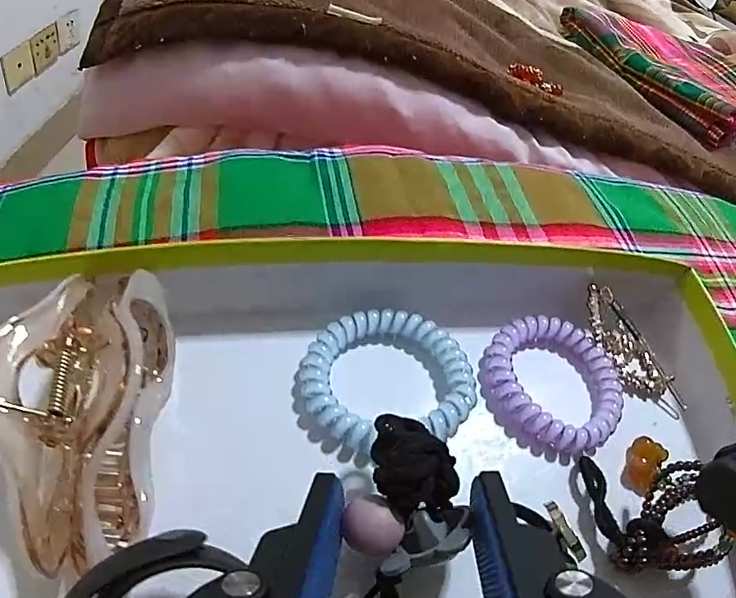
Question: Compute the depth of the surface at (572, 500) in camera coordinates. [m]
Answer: 0.143 m

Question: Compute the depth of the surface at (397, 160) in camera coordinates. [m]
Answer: 0.234 m

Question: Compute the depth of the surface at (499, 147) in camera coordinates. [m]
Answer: 0.352 m

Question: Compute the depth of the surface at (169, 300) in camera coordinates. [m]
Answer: 0.157 m

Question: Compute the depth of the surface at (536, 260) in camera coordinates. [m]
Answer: 0.171 m

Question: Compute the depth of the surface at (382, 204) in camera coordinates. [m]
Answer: 0.214 m

